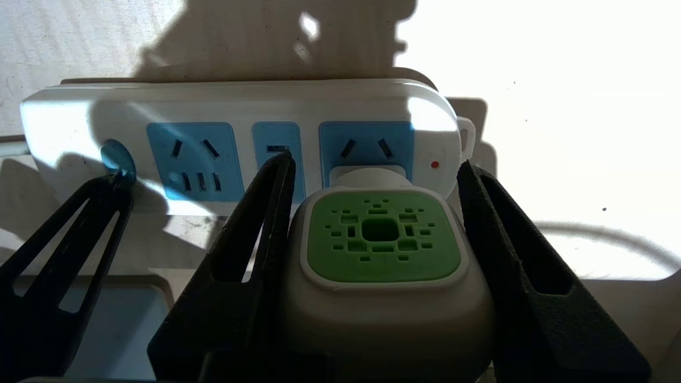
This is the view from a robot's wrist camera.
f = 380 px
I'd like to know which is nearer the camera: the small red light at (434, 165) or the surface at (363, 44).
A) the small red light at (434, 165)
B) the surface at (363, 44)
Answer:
A
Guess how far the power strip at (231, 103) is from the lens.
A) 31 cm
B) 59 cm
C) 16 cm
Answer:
C
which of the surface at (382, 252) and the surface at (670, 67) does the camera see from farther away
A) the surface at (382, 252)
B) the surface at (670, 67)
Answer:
B
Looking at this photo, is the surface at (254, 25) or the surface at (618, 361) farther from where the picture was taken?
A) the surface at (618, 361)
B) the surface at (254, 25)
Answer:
B
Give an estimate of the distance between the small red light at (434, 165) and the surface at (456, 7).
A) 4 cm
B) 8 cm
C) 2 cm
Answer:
B
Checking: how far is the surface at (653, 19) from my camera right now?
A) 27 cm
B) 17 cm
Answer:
B
